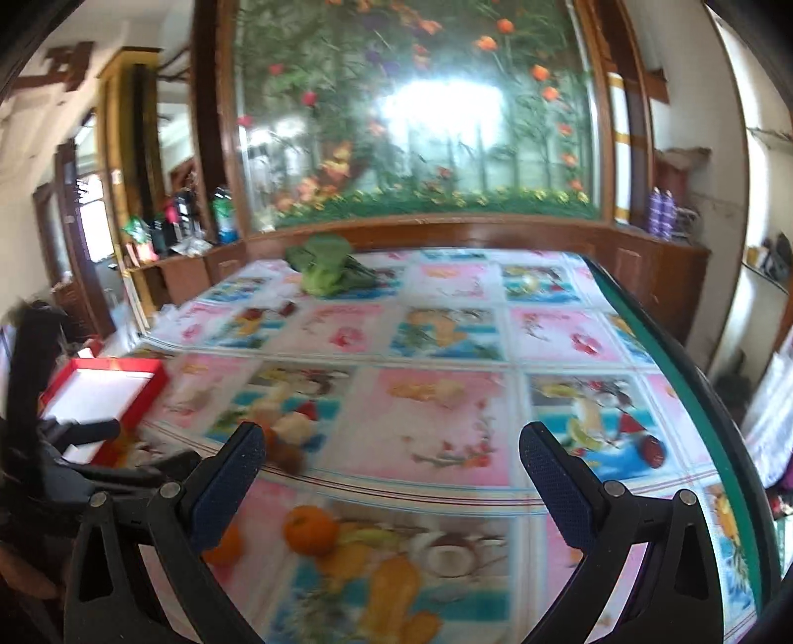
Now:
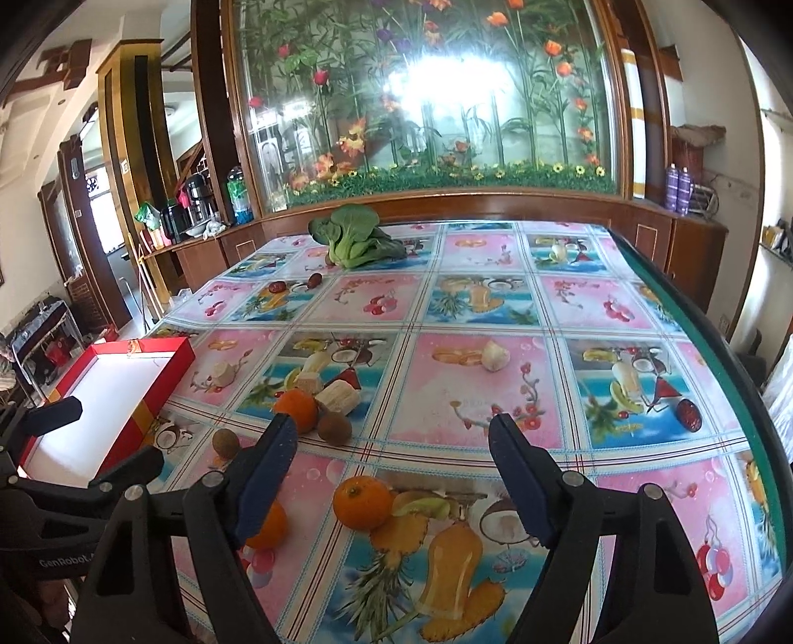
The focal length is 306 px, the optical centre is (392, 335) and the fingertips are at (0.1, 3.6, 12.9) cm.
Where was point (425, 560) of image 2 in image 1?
[366, 587]
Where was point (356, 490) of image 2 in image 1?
[300, 518]
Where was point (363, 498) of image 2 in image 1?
[307, 526]
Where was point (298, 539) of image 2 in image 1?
[252, 558]
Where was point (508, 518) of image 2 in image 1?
[449, 553]
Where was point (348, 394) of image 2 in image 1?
[305, 425]
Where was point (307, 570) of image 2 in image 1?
[259, 587]
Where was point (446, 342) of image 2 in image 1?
[405, 376]
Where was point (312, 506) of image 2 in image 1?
[266, 529]
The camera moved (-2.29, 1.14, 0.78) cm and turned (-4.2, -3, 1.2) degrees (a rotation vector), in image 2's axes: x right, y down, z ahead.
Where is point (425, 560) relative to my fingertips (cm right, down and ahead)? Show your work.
Same point in image 1: (366, 587)
Lens distortion: too large to triangulate
Estimated depth ≈ 13.1 cm
Right of the camera ≈ 1.8 cm
Down from the camera ≈ 12.1 cm
Offset = (right, down, depth) − fingertips = (1.8, 12.1, 13.1) − (0.1, 3.6, 12.9) = (1.7, 8.5, 0.2) cm
Between the fingers? no
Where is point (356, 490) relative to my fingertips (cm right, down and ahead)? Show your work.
Same point in image 1: (300, 518)
Lens distortion: too large to triangulate
Estimated depth ≈ 14.6 cm
Right of the camera ≈ -1.9 cm
Down from the camera ≈ 8.2 cm
Offset = (right, down, depth) − fingertips = (-1.9, 8.2, 14.6) − (0.1, 3.6, 12.9) = (-2.0, 4.6, 1.7) cm
Between the fingers? no
